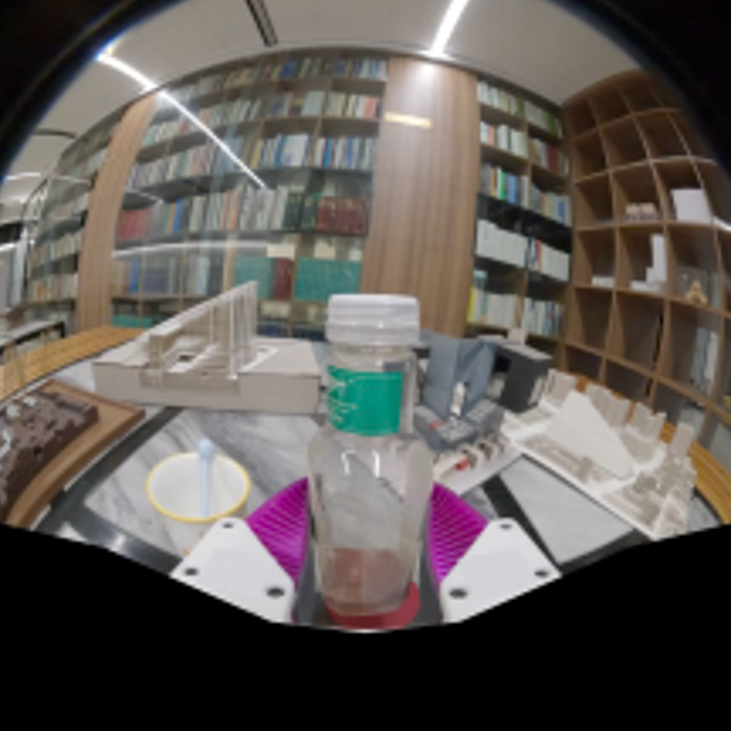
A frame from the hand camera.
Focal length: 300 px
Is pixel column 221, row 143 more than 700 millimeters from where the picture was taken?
Yes
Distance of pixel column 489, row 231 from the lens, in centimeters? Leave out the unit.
185.4
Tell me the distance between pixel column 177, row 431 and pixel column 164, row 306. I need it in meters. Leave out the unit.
2.084
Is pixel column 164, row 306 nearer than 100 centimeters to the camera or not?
No
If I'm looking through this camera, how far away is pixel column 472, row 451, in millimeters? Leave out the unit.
447
